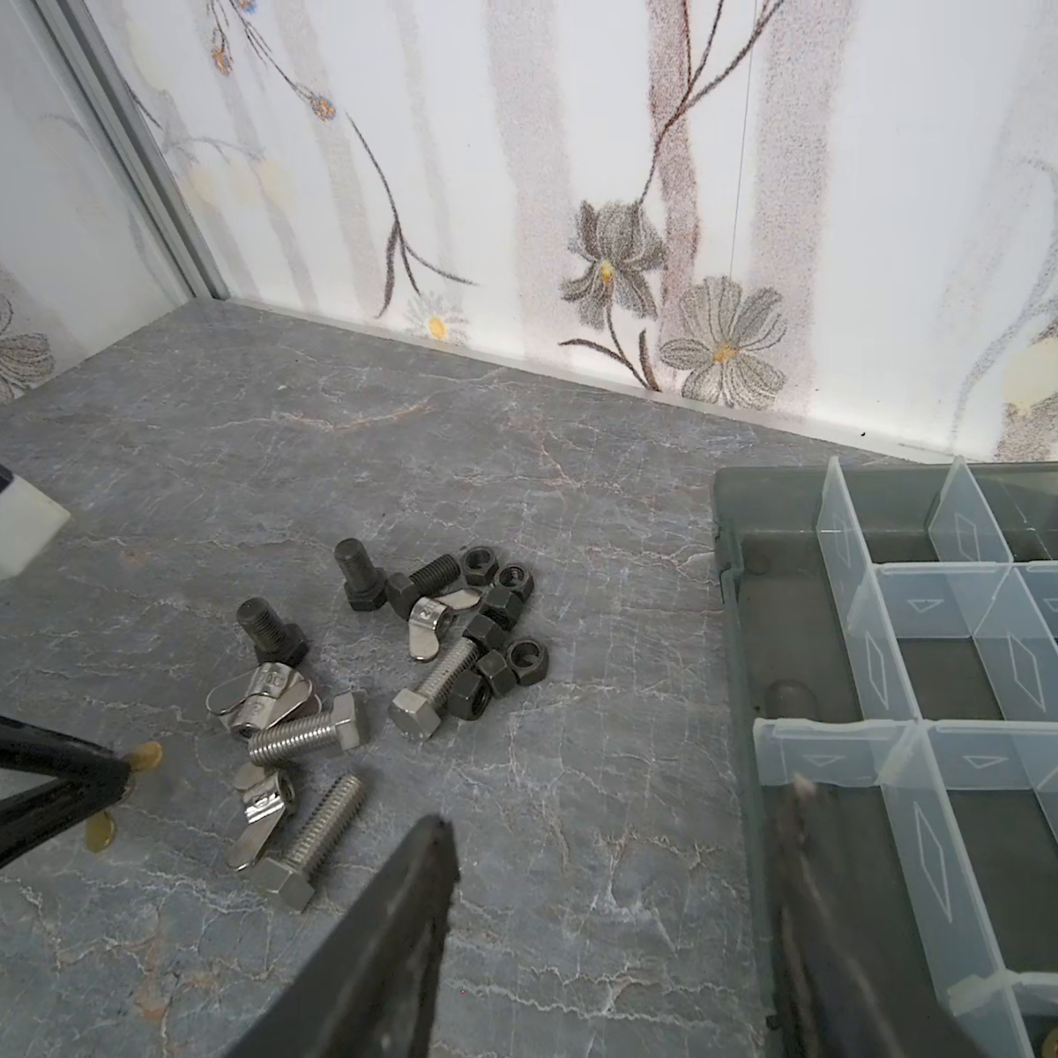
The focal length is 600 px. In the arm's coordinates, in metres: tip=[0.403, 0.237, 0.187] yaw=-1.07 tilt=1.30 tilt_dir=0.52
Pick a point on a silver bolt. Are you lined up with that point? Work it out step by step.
Silver bolt: at (288, 740)
Going straight down, the gripper lands at: (638, 1046)
Error right in the image ≈ -0.157 m
Error up in the image ≈ 0.105 m
Image right, in the arm's axes = (cos(yaw), sin(yaw)) = (cos(-1.07), sin(-1.07)) = (0.480, -0.877)
Image up, in the arm's axes = (-sin(yaw), cos(yaw)) = (0.877, 0.480)
Move = error right * image right + error up * image up = -0.157 * (0.480, -0.877) + 0.105 * (0.877, 0.480) = (0.017, 0.188) m
Target = tip + move = (0.403, 0.237) + (0.017, 0.188) = (0.420, 0.425) m
Distance to move = sqrt(0.017^2 + 0.188^2) = 0.189 m
Lined up (within 0.02 m)? 0.189 >= 0.02, so no
